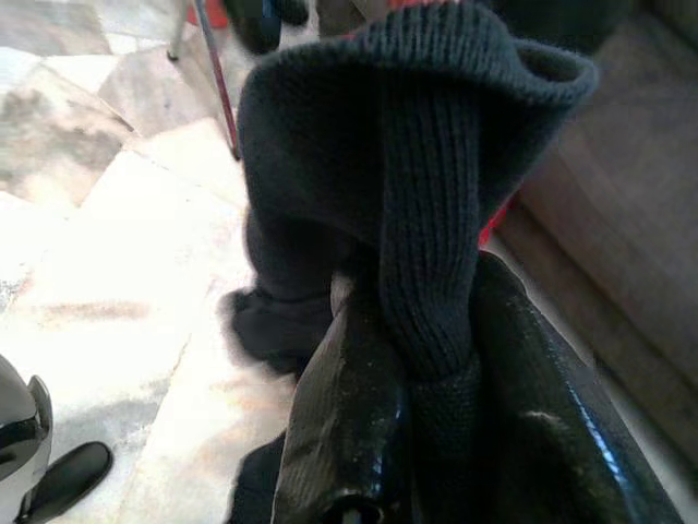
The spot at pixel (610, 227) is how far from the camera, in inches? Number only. 27.1
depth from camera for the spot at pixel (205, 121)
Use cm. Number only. 102.9
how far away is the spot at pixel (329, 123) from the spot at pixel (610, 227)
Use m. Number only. 0.752
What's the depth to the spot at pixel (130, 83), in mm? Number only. 1044
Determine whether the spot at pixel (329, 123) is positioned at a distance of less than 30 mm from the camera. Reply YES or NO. NO
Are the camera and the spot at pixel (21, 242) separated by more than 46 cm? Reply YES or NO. YES
